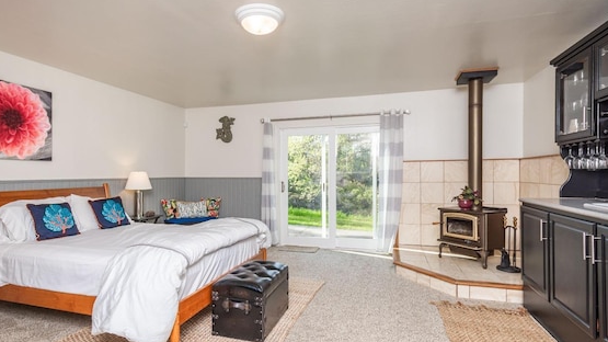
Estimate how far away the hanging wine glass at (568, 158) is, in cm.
291.8
